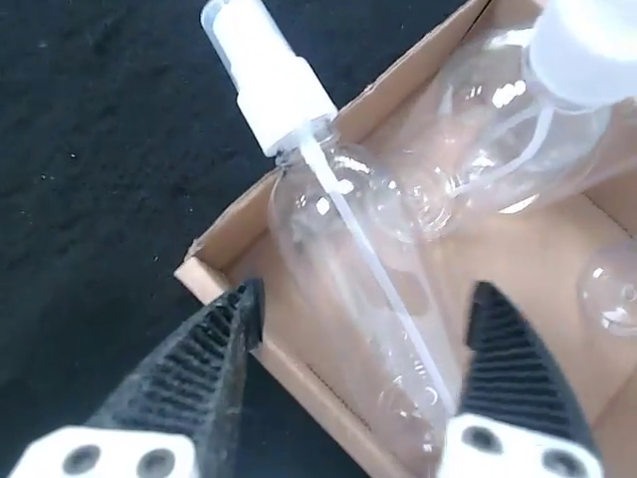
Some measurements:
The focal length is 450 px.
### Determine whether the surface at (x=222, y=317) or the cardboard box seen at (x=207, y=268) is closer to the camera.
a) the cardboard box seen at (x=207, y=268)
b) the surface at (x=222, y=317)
b

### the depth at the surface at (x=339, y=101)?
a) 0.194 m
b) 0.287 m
a

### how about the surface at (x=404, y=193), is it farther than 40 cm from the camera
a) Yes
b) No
b

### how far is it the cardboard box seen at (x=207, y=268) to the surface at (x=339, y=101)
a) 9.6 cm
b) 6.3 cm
a

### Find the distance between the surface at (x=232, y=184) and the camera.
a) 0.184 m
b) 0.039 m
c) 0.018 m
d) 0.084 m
a

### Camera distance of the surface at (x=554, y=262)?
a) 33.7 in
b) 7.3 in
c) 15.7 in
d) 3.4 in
b

